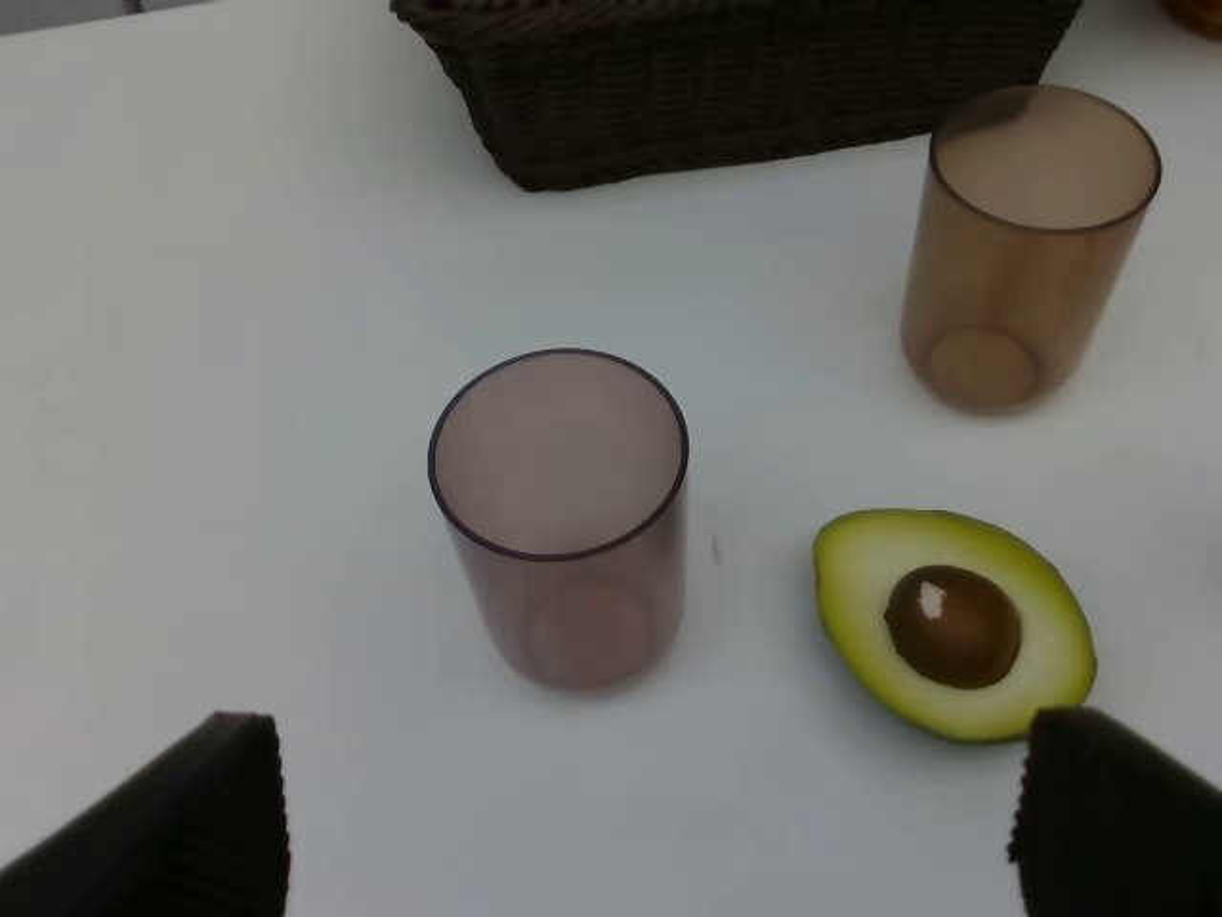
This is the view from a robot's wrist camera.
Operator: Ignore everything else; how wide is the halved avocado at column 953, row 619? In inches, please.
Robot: 3.0
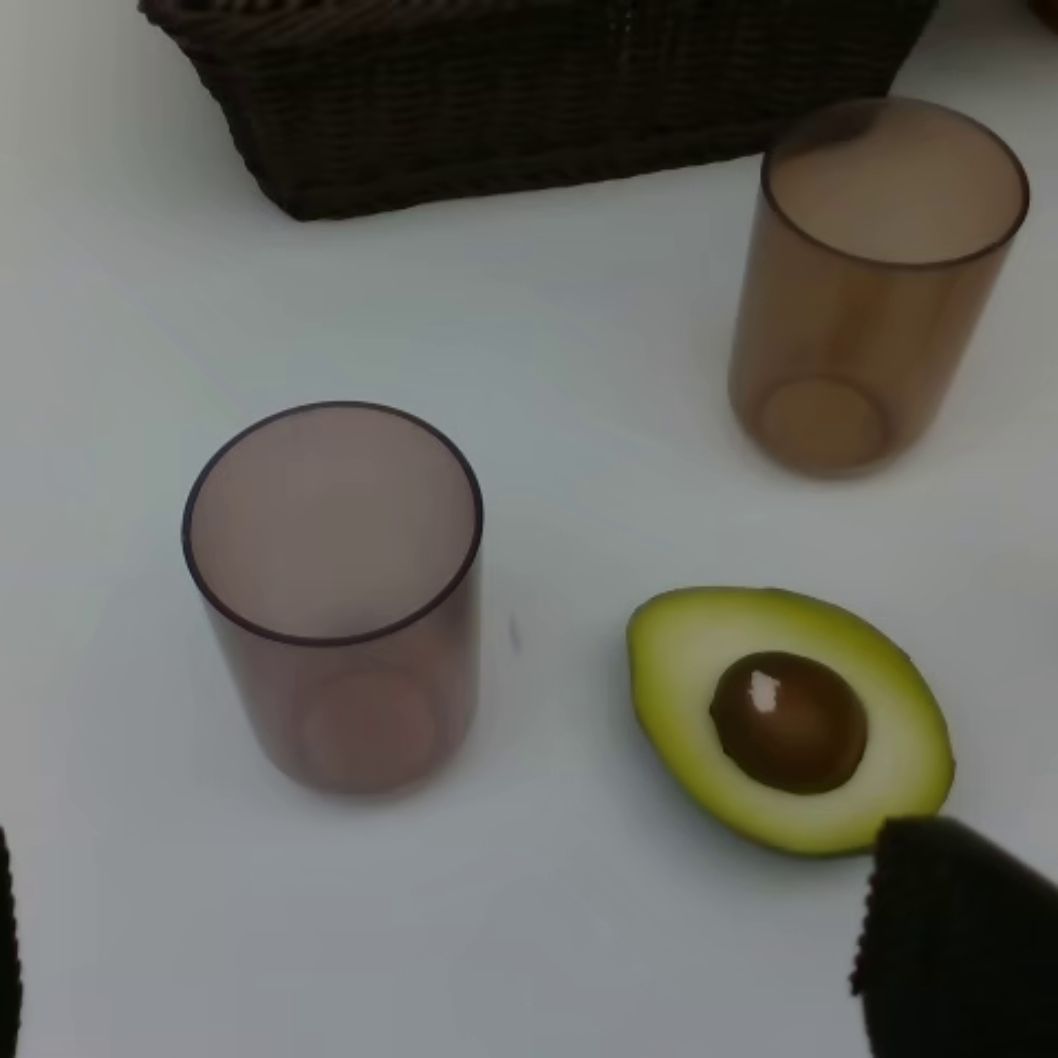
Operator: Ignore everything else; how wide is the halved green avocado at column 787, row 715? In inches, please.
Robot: 3.0
